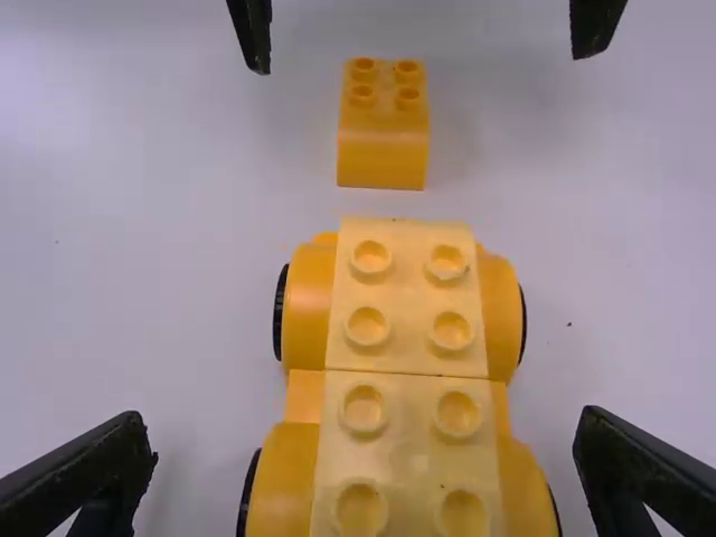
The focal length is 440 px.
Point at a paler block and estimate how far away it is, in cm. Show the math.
Location: (406, 304)
Endpoints: (333, 292), (480, 300)
Apparent span = √((480 − 333)² + (300 − 292)²) = 147 px
Real span ≈ 3.1 cm
Distance = focal length × real span / apparent span = 440 × 3.1 / 147 = 9.3 cm
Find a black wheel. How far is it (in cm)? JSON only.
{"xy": [284, 271], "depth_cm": 10.9}
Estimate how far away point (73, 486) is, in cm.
7.1
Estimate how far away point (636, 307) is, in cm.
13.6
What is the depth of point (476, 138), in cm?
17.7
